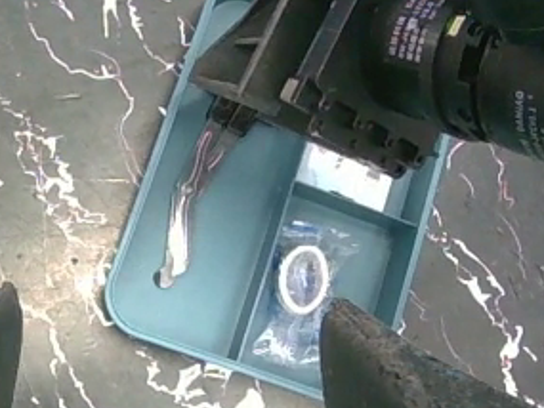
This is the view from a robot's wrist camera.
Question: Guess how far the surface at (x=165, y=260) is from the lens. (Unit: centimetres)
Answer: 41.0 centimetres.

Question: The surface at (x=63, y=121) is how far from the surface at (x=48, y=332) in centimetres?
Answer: 11.8 centimetres.

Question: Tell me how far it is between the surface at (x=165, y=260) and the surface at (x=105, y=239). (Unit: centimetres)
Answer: 3.5 centimetres.

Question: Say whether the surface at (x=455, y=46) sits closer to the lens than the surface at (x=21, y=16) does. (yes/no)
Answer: Yes.

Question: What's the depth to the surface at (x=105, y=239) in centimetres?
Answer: 40.6 centimetres.

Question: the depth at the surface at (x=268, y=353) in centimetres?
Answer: 40.3 centimetres.

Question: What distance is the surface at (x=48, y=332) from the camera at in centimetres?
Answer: 38.8 centimetres.

